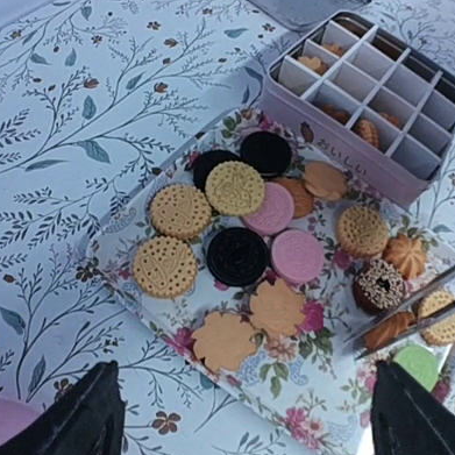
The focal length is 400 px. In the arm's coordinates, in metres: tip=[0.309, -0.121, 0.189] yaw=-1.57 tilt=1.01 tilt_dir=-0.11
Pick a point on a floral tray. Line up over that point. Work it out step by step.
Floral tray: pixel (115, 241)
Where the gripper would land: (205, 396)
Gap right in the picture: about -0.074 m
Gap up in the picture: about 0.112 m
Picture right, in the arm's axes = (cos(yaw), sin(yaw)) = (cos(-1.57), sin(-1.57)) = (0.001, -1.000)
Picture up, in the arm's axes = (-sin(yaw), cos(yaw)) = (1.000, 0.001)
Move = gap right * picture right + gap up * picture up = -0.074 * (0.001, -1.000) + 0.112 * (1.000, 0.001) = (0.112, 0.074) m
New position = tip + move = (0.309, -0.121) + (0.112, 0.074) = (0.421, -0.047) m
Length of the move = sqrt(0.112^2 + 0.074^2) = 0.134 m
Lined up before moving (within 0.02 m)? 0.134 >= 0.02, so no
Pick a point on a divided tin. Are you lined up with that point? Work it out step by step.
Divided tin: pixel (331, 136)
Where the gripper would land: (205, 396)
Gap right in the picture: about 0.098 m
Gap up in the picture: about 0.208 m
Picture right, in the arm's axes = (cos(yaw), sin(yaw)) = (cos(-1.57), sin(-1.57)) = (0.001, -1.000)
Picture up, in the arm's axes = (-sin(yaw), cos(yaw)) = (1.000, 0.001)
Move = gap right * picture right + gap up * picture up = 0.098 * (0.001, -1.000) + 0.208 * (1.000, 0.001) = (0.208, -0.098) m
New position = tip + move = (0.309, -0.121) + (0.208, -0.098) = (0.517, -0.219) m
Length of the move = sqrt(0.208^2 + (-0.098)^2) = 0.230 m
Lined up (within 0.02 m)? 0.230 >= 0.02, so no
